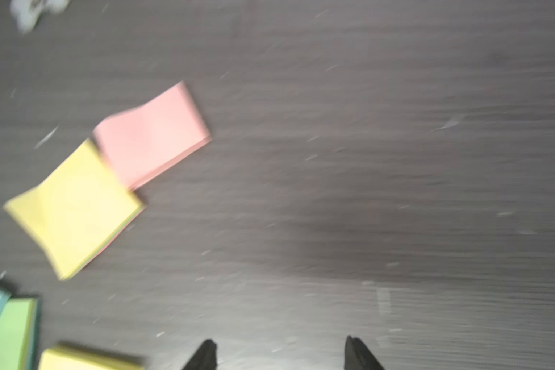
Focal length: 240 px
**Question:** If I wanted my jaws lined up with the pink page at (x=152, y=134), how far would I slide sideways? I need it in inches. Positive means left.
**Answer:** 4.1

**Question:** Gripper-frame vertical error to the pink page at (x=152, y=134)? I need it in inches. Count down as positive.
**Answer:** -2.1

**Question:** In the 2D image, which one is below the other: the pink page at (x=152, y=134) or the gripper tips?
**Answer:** the gripper tips

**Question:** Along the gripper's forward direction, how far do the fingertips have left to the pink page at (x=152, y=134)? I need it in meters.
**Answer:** 0.131

